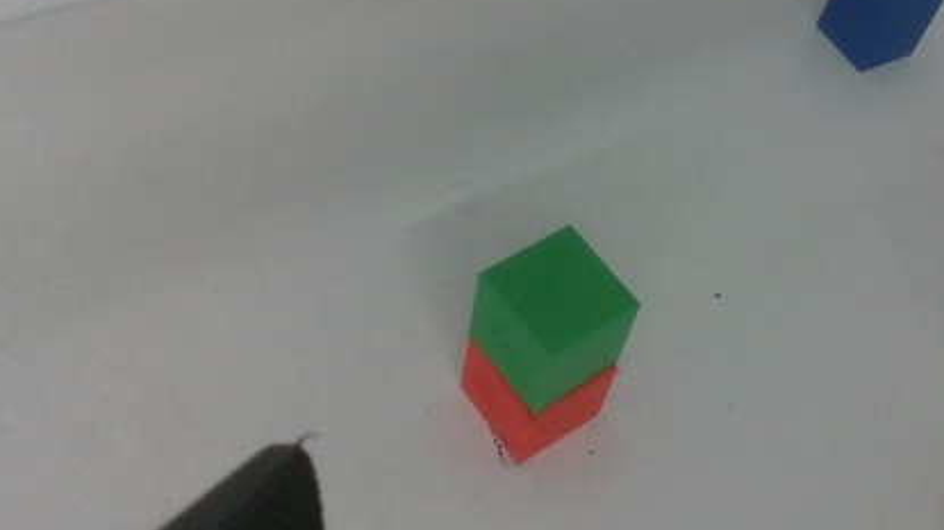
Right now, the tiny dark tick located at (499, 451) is 38.5 cm from the gripper tips.
